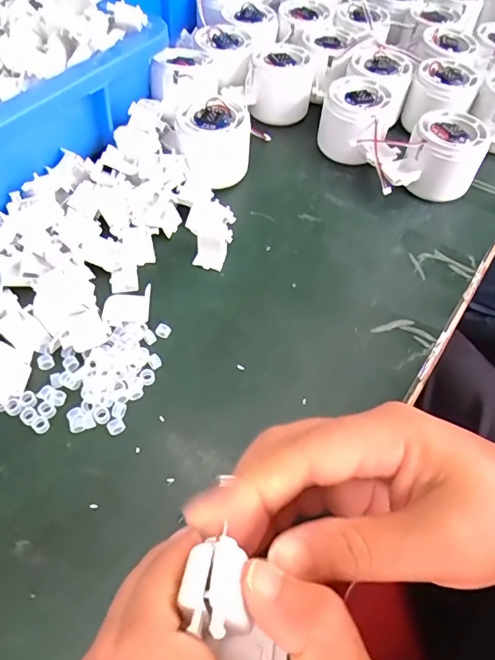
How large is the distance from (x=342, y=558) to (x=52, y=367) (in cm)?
20.5

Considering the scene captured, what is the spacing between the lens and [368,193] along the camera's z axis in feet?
1.328

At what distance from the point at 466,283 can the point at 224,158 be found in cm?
20.6

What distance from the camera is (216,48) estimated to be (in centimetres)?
43.1

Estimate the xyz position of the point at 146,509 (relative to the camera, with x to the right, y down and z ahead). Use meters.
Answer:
(-0.053, 0.093, 0.249)

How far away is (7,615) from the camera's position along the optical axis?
21.9 centimetres

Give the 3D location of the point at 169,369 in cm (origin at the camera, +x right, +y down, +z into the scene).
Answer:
(-4.8, 2.5, 29.6)

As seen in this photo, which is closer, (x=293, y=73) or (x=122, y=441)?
(x=122, y=441)

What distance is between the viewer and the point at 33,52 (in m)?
0.341

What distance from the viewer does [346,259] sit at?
362 millimetres

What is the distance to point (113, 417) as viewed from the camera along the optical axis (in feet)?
0.900

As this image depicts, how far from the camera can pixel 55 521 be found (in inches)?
9.58

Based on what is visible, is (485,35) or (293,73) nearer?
(293,73)

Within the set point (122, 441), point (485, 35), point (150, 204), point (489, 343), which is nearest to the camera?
point (122, 441)

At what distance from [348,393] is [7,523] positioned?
0.198 m

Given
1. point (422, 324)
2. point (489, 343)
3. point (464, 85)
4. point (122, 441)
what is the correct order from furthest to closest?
1. point (489, 343)
2. point (464, 85)
3. point (422, 324)
4. point (122, 441)

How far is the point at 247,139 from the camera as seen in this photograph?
14.93 inches

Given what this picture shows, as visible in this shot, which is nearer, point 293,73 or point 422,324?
point 422,324

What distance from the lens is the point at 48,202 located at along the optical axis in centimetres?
34.9

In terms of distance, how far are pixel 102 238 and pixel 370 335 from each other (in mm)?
200

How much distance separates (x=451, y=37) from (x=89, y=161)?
0.368 metres

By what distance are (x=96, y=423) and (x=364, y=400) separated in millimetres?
158

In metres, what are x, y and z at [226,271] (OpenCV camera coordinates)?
(-0.015, -0.043, 0.347)
